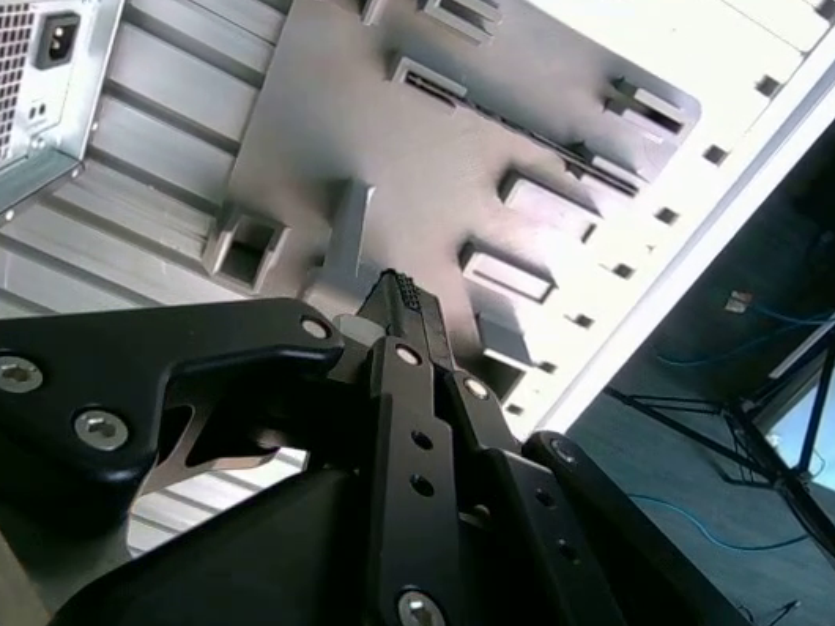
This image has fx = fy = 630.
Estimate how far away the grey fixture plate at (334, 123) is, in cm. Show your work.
Physical span ~ 19.6 cm
Edge pixels: (261, 95), (598, 218)
Apparent span = sqrt((598 - 261)**2 + (218 - 95)**2) = 359 px
Distance from the camera = focal length * physical span / apparent span = 630 * 19.6 / 359 = 34.4 cm
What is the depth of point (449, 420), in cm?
12.0
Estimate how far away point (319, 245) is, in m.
0.375
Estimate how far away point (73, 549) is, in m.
0.073
